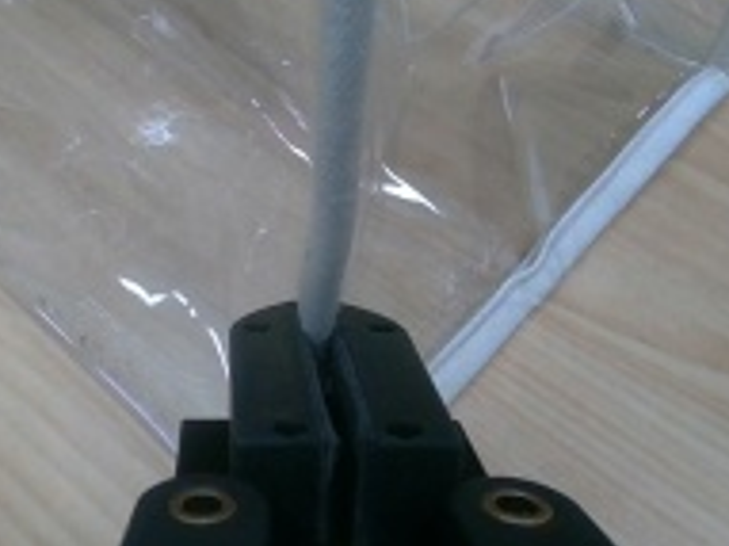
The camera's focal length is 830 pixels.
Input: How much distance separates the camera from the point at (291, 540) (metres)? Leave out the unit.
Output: 0.079
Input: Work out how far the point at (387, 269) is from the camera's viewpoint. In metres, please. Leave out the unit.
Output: 0.211
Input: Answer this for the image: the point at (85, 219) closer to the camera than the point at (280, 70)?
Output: Yes.
